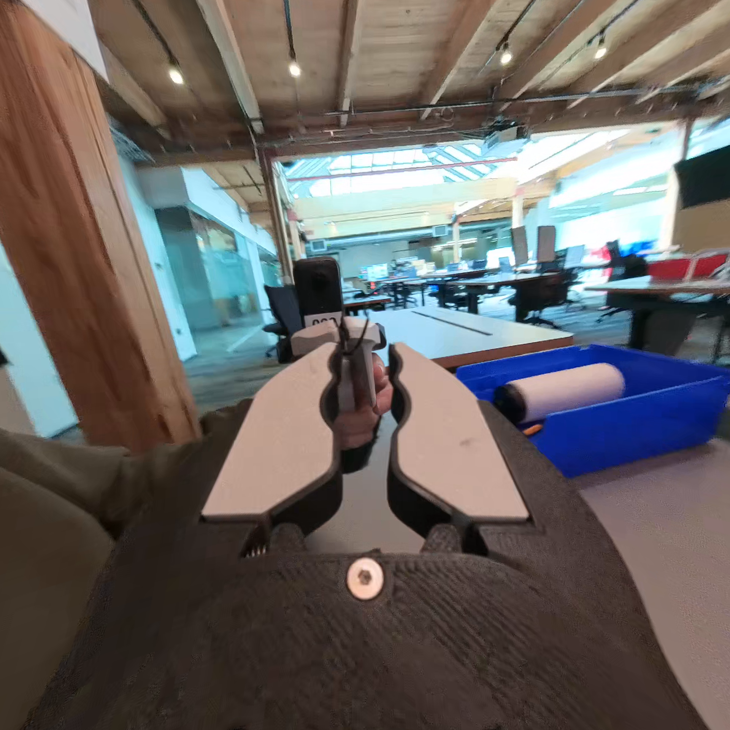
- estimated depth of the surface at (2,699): 15.7 cm
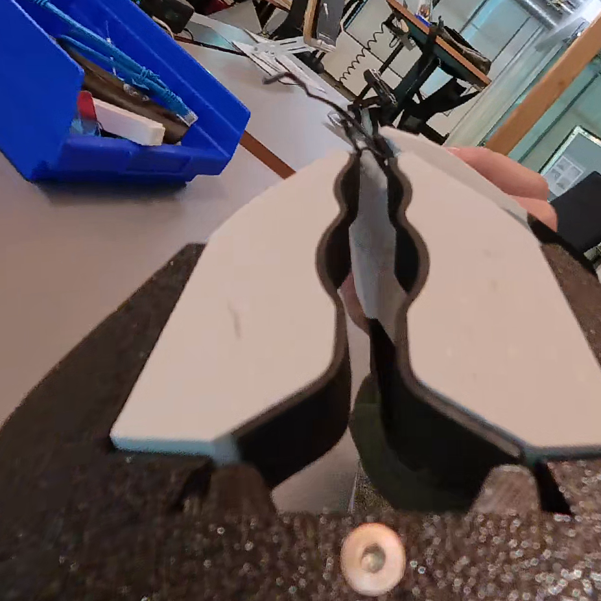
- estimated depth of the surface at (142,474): 6.8 cm
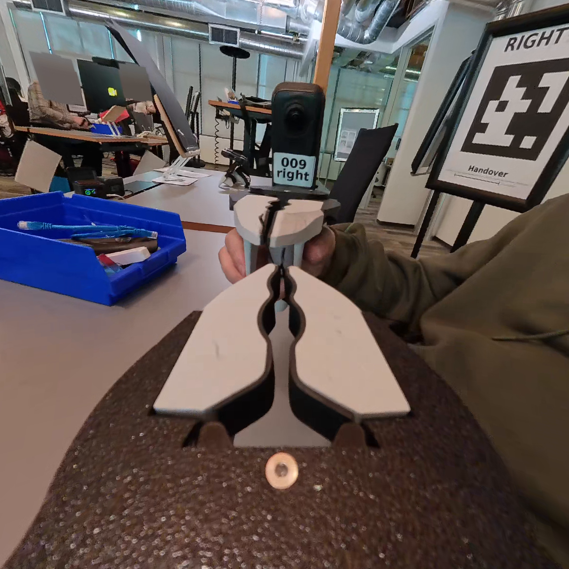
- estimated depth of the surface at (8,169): 400.1 cm
